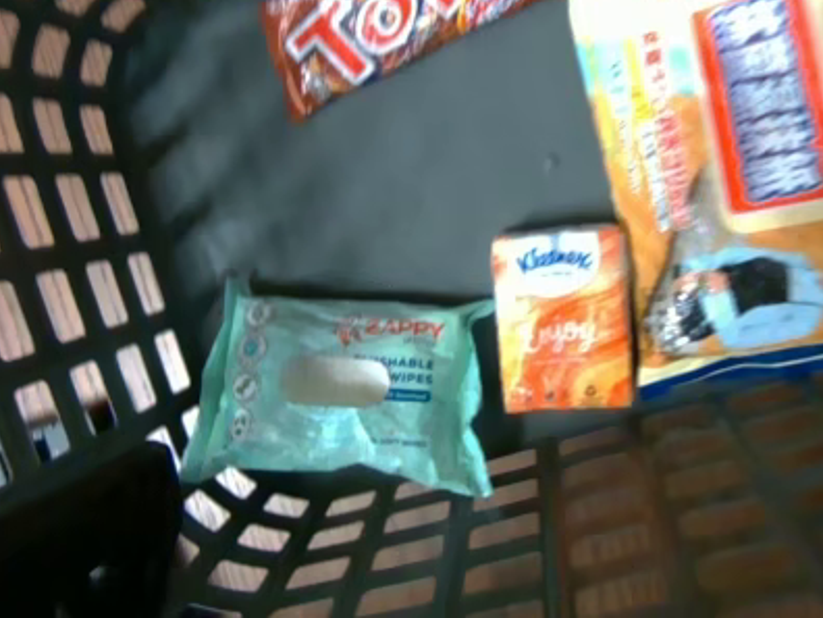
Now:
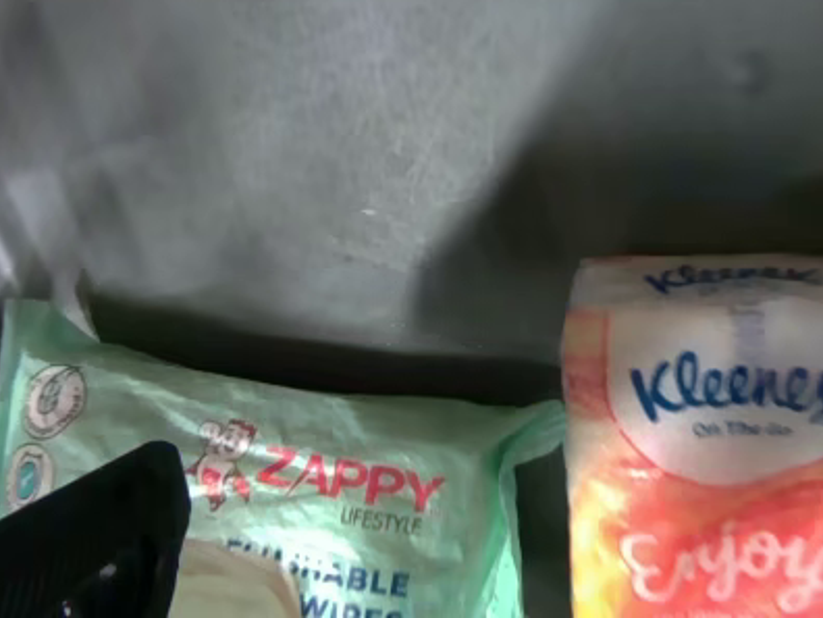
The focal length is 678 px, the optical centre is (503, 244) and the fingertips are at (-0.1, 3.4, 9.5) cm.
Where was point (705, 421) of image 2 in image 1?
[542, 272]
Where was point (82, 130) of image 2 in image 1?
[267, 202]
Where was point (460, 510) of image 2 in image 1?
[452, 337]
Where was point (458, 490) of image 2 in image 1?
[451, 328]
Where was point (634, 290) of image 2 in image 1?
[515, 235]
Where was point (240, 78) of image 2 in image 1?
[348, 177]
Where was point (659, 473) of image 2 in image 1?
[529, 295]
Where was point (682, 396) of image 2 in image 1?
[534, 264]
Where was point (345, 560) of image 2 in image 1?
[407, 356]
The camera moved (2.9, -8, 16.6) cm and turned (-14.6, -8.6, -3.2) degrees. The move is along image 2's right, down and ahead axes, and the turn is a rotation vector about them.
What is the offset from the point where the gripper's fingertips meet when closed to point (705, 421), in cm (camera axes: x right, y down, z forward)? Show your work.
In image 1: (542, 272)
Lens distortion: small
Without the rotation = (542, 272) rotated by (14.6, 8.6, 3.2) degrees = (652, 101)
Shift in y = 101 - 421 = -320 px
Pixels from centre = 101 - 244 = -143 px
Depth = (focal length * move down - pixels from centre * move ahead) / shift = (678 * (-8) - (-143) * 16.6) / (-320) = (-5424 - (-2373.8)) / (-320) = -3050.2 / (-320) = 9.5 cm
Right of the camera = (x - centre x) * depth / focal length = (705 - 503) * 9.5 / 678 = 2.8 cm
Down from the camera = (y - centre y) * depth / focal length = (421 - 244) * 9.5 / 678 = 2.5 cm
Offset = (right, down, depth) - fingertips = (2.8, 2.5, 9.5) - (-0.1, 3.4, 9.5) = (2.9, -0.9, 0.0) cm
Would the fingertips close on that exact spot? maybe
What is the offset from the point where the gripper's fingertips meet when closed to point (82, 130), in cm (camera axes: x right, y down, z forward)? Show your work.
In image 1: (267, 202)
Lens distortion: small
Without the rotation = (267, 202) rotated by (14.6, 8.6, 3.2) degrees = (375, 16)
Shift in x = 375 - 82 = 293 px
Pixels from centre = 375 - 503 = -128 px
Depth = (focal length * move right - pixels from centre * move ahead) / shift = (678 * 2.9 - (-128) * 16.6) / 293 = (1966.2 - (-2124.8)) / 293 = 4091 / 293 = 14.0 cm
Right of the camera = (x - centre x) * depth / focal length = (82 - 503) * 14.0 / 678 = -8.7 cm
Down from the camera = (y - centre y) * depth / focal length = (130 - 244) * 14.0 / 678 = -2.4 cm
Offset = (right, down, depth) - fingertips = (-8.7, -2.4, 14.0) - (-0.1, 3.4, 9.5) = (-8.6, -5.8, 4.5) cm
Would the fingertips close on that exact spot? no
